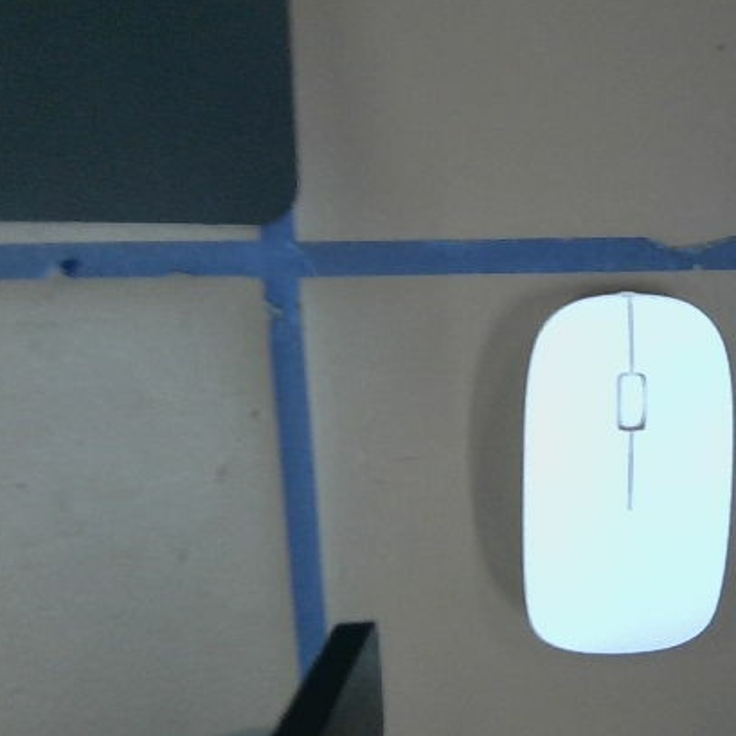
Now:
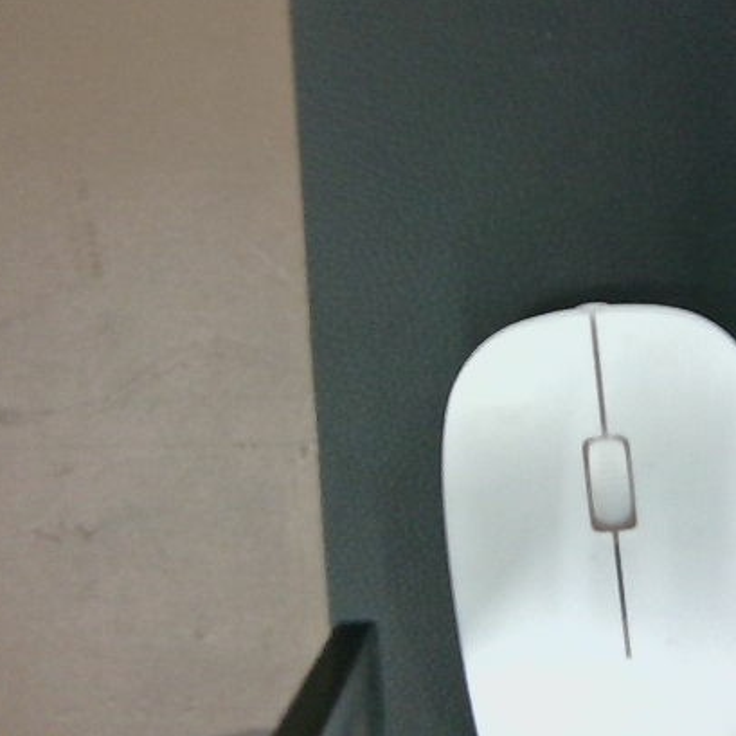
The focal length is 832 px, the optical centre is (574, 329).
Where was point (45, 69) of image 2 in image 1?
out of view
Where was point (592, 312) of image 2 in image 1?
moved
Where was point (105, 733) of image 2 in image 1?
out of view
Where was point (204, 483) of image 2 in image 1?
out of view
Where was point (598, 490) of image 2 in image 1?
moved
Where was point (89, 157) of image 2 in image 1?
out of view
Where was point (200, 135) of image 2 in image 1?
out of view
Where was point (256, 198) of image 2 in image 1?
out of view
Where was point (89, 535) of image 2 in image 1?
out of view
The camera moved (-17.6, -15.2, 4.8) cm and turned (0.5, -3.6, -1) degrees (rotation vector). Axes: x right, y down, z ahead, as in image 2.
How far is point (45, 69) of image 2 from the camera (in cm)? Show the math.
Match in image 1: out of view, so can't triangulate
Depth: about 14.1 cm
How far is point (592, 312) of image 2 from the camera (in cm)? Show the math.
Match in image 1: it moved, so can't triangulate
Depth: about 13.9 cm
